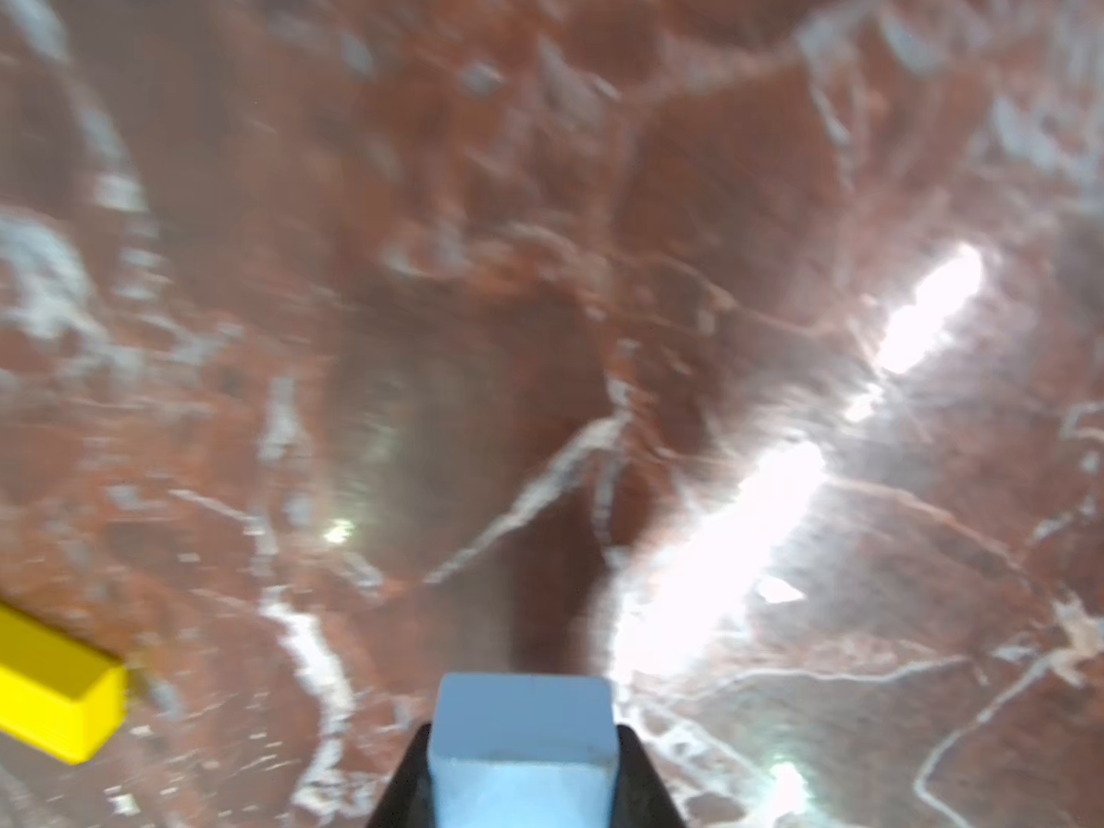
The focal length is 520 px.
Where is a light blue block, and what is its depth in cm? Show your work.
Location: (524, 743)
Edges: (433, 791), (613, 791)
Apparent span = 613 - 433 = 180 px
Real span ≈ 2.7 cm
Distance from the camera = focal length * real span / apparent span = 520 * 2.7 / 180 = 7.8 cm
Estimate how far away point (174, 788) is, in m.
0.184
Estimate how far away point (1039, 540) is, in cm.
8.8
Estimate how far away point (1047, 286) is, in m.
0.073
